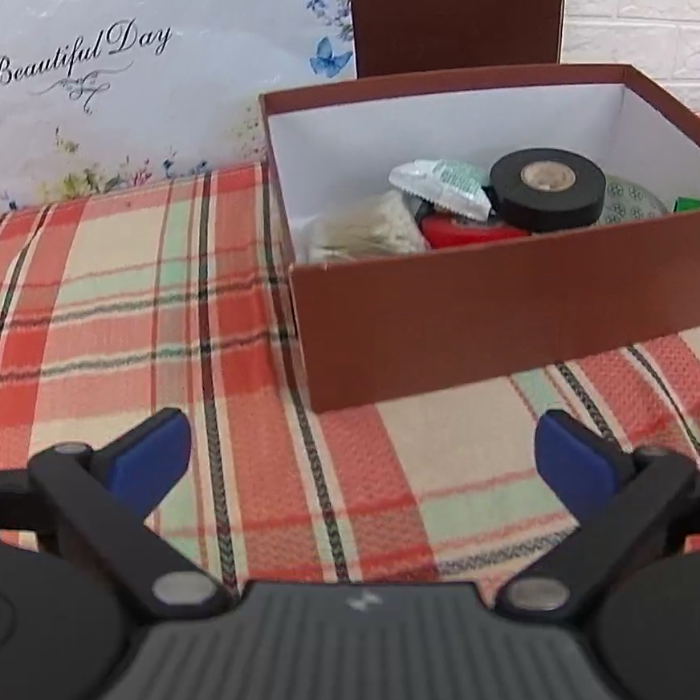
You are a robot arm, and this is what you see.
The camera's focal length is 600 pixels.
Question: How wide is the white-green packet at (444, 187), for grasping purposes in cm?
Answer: ~3.4 cm

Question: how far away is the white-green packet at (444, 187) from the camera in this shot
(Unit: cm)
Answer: ~37.8 cm

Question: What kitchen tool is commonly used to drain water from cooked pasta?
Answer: A colander

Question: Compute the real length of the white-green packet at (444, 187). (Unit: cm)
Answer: ~6.5 cm

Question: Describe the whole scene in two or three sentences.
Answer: An open box holding a roll of tape, a small packet and other small items sits on a plaid cloth. Behind it are a pale printed surface with flowers and lettering and a white brick-patterned wall. The two jaws of a gripper reach in from the bottom of the view.

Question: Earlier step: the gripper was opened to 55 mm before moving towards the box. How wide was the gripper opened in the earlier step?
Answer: The gripper was opened to 55 mm.

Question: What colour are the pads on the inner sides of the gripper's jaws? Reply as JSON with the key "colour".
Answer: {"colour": "blue"}

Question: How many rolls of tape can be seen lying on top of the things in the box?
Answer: One roll

